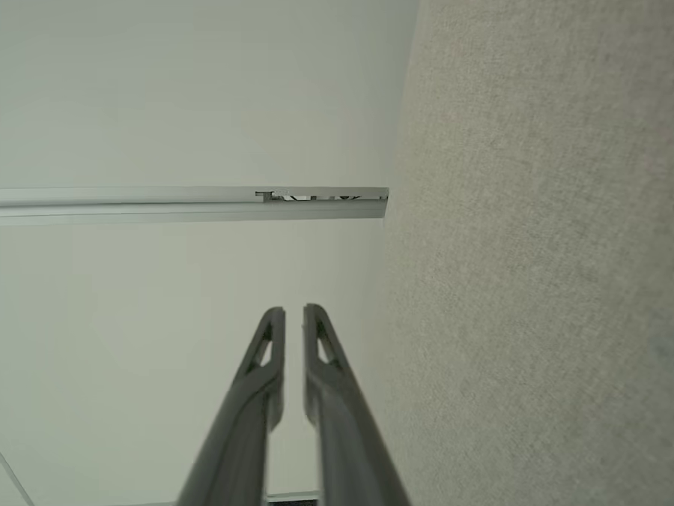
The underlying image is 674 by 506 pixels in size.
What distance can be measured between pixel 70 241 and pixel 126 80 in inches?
10.60

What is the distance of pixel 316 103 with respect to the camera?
1.796 feet

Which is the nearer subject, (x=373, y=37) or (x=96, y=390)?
(x=373, y=37)

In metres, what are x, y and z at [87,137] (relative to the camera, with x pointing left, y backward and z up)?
(0.351, -0.496, 0.165)

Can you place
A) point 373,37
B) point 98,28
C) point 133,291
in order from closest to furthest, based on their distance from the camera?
point 98,28 → point 373,37 → point 133,291

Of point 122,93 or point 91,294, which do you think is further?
point 91,294

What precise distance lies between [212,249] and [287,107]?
0.25m

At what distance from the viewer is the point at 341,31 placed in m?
0.52

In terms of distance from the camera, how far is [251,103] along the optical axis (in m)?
0.53

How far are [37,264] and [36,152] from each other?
18.5 centimetres

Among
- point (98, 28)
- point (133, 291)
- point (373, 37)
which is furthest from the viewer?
point (133, 291)

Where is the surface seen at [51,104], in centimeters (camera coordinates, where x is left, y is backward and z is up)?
(38.7, -47.0, 20.4)

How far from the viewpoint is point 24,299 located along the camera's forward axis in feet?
1.86

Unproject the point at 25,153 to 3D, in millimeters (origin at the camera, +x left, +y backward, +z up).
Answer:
(446, -487, 146)

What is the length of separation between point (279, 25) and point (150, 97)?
19.6cm

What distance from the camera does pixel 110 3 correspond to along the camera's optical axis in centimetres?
44.7

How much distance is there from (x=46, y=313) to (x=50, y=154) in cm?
28.2

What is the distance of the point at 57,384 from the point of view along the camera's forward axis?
644mm

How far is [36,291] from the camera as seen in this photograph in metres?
0.57

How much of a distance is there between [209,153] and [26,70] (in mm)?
255

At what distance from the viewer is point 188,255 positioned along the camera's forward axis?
0.60 m

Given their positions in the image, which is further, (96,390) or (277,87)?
(96,390)

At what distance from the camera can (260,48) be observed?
0.50 metres
